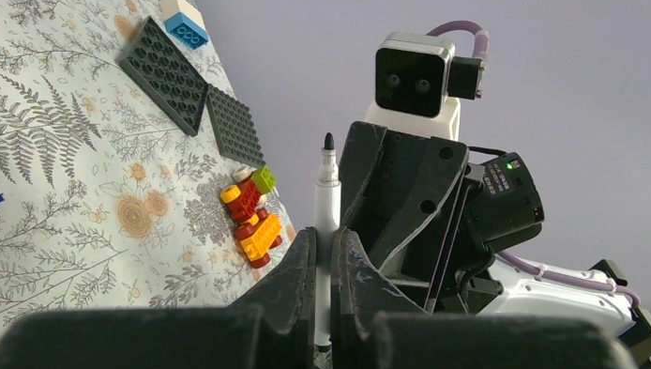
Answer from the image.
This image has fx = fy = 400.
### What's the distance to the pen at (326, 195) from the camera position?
13.4 cm

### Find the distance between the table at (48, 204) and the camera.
32.3 cm

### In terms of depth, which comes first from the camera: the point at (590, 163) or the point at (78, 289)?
the point at (78, 289)

